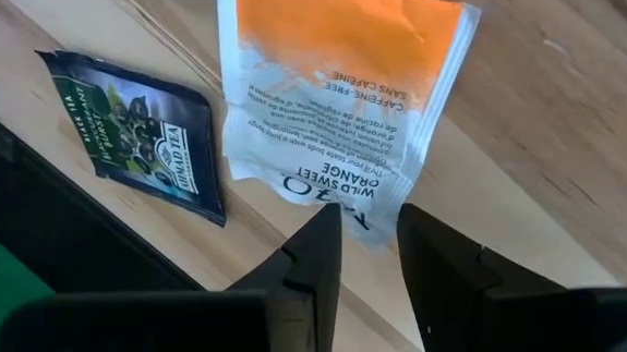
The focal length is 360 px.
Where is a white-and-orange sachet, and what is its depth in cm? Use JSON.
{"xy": [335, 80], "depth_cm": 9.8}
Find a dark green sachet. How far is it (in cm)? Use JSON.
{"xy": [151, 140], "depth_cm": 13.7}
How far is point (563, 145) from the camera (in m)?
0.09
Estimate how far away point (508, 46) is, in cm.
8.0
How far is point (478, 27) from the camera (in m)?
0.08
